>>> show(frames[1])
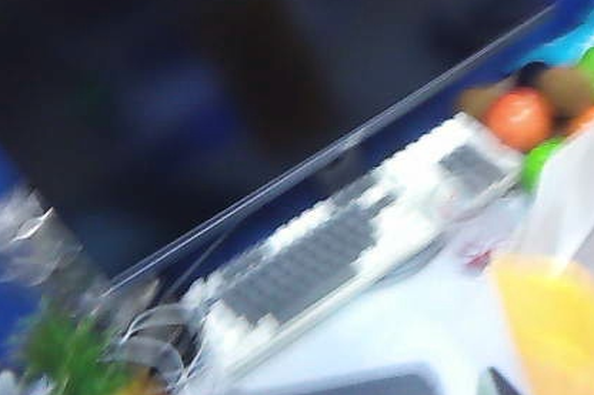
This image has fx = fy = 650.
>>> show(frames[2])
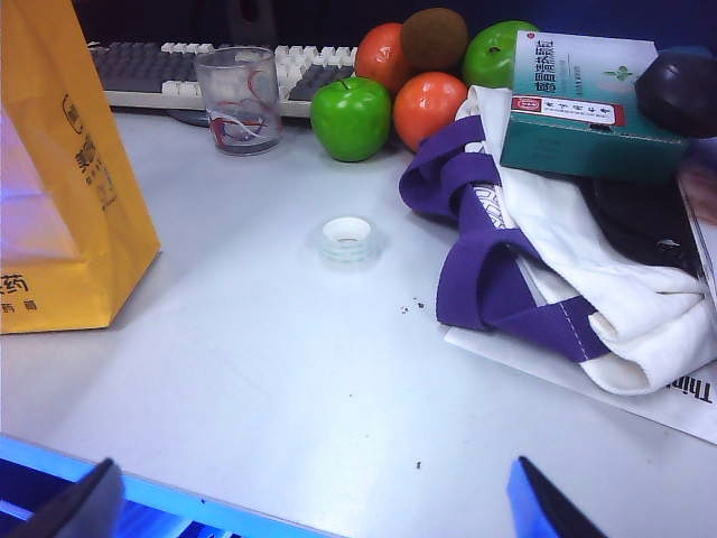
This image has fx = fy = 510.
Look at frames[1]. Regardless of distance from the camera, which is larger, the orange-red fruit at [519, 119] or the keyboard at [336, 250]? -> The keyboard
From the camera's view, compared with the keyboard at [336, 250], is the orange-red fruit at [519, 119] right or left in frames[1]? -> Right
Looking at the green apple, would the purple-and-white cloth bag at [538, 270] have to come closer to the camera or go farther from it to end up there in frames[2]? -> Farther
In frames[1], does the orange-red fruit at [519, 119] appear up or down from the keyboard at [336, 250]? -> Up
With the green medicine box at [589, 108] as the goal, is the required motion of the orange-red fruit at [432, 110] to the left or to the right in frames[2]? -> Right
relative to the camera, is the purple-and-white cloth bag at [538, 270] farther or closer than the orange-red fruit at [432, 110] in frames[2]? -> Closer
